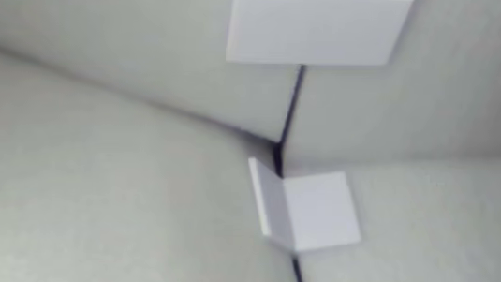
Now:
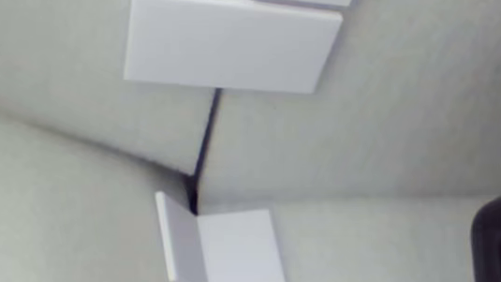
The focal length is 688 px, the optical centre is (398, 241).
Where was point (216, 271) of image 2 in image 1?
[301, 227]
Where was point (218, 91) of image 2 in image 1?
[303, 67]
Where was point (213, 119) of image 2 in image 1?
[298, 92]
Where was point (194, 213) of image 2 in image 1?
[280, 176]
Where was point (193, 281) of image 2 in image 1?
[282, 236]
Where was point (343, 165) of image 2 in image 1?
[411, 128]
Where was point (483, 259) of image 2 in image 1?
out of view
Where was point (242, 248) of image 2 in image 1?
[322, 206]
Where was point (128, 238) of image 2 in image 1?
[229, 198]
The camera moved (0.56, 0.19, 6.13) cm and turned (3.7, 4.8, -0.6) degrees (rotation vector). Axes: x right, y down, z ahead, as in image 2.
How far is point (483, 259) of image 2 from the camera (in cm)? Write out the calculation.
Match in image 1: out of view, so can't triangulate
Depth by eye ~ 53.9 cm
